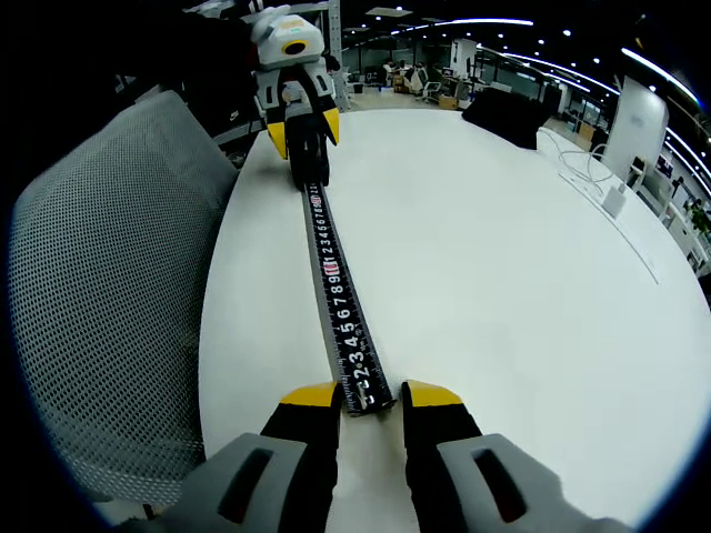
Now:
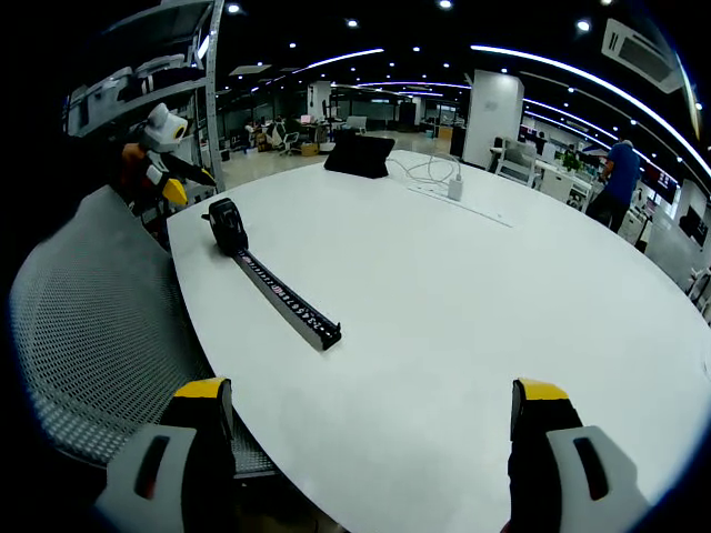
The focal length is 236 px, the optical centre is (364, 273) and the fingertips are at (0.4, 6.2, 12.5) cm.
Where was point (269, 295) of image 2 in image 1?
[313, 263]
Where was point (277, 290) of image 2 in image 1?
[332, 265]
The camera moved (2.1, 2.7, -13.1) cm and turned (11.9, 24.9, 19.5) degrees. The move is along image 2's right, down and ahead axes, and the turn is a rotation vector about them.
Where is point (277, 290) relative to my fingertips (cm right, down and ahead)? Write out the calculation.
Same point in image 1: (332, 265)
Lens distortion: small
With the camera's turn undone = (332, 265) rotated by (-11.9, -24.9, -19.5) degrees = (221, 351)
Shift in y = 351 - 290 = 61 px
Pixels from centre = 351 - 273 = 78 px
Depth = (focal length * move down - pixels from centre * move ahead) / shift = (236 * 2.7 - 78 * (-13.1)) / 61 = (637.2 - (-1021.8)) / 61 = 1659 / 61 = 27.2 cm
Right of the camera ≈ -10.6 cm
Down from the camera ≈ 2.1 cm
Offset = (right, down, depth) - fingertips = (-10.6, 2.1, 27.2) - (0.4, 6.2, 12.5) = (-11.0, -4.1, 14.7) cm
Would closing now pinch that exact spot? no
